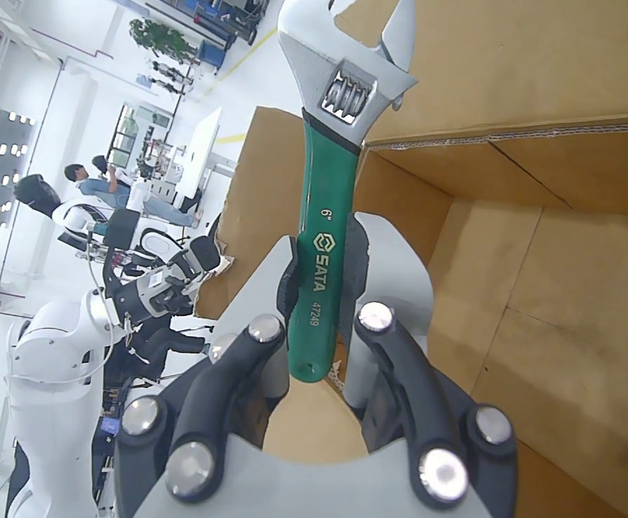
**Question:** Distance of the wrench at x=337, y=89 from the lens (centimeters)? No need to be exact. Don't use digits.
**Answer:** ten centimetres

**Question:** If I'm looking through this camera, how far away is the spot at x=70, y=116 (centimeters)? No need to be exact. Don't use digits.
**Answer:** five hundred forty-nine centimetres

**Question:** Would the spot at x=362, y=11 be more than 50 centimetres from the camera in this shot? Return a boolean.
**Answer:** false

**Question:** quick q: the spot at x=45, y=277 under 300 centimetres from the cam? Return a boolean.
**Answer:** false

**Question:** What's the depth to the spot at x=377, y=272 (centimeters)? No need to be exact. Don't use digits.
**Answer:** ten centimetres

